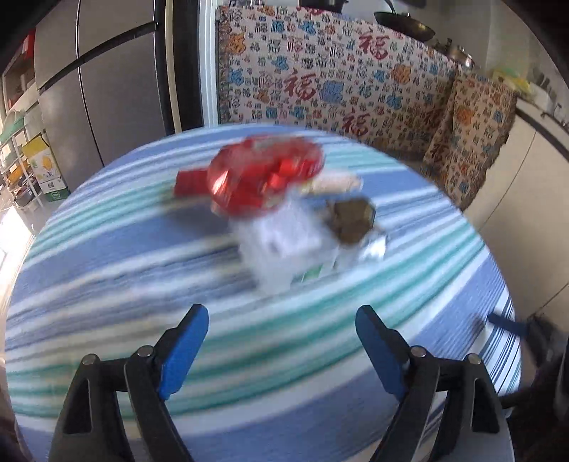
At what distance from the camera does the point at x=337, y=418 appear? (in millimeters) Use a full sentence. From the viewpoint of this photo, the point at x=337, y=418 is 103 mm away.
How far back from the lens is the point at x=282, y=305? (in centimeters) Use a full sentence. The range from the camera to the point at x=282, y=305 is 15.3 cm.
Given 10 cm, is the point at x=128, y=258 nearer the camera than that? no
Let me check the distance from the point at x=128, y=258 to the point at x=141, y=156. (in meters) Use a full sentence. The 3D distance between the point at x=128, y=258 and the point at x=141, y=156 comes to 0.211 m.
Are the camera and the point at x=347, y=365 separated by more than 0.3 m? no
